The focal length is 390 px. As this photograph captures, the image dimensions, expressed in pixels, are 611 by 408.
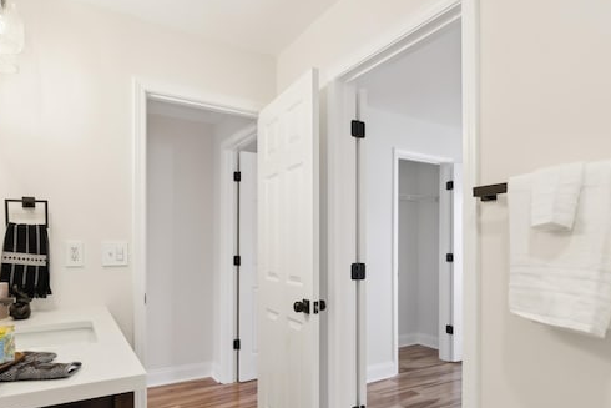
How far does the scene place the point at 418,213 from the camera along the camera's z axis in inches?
191

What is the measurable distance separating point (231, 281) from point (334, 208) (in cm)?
169

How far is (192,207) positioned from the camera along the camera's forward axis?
3.50 meters

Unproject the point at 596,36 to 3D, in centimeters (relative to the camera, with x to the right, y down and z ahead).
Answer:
(75, -43, 102)

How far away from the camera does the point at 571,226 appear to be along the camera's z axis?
0.94 m

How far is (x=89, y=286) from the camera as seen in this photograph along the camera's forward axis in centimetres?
199

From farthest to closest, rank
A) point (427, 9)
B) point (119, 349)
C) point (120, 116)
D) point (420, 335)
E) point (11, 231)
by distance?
1. point (420, 335)
2. point (120, 116)
3. point (11, 231)
4. point (427, 9)
5. point (119, 349)

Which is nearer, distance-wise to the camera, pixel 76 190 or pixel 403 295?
pixel 76 190

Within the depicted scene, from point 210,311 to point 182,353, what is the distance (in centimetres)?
42

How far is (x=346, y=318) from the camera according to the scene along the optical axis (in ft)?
6.44

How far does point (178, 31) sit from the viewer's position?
234cm

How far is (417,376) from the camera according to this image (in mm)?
3557

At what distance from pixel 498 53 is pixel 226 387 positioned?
3.06 m

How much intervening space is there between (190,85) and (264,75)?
20.7 inches

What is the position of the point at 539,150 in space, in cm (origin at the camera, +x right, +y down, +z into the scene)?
(68, -15, 114)

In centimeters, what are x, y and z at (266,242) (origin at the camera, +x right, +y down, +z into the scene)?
(-24, 23, 230)

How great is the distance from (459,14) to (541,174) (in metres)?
0.72

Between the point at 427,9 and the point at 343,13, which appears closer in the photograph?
the point at 427,9

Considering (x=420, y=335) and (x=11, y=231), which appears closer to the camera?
(x=11, y=231)

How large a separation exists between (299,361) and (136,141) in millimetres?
1472

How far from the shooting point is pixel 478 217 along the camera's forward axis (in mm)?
1301

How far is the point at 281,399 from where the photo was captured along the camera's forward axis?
6.81 feet

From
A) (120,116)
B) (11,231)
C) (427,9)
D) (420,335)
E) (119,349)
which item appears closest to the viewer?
(119,349)
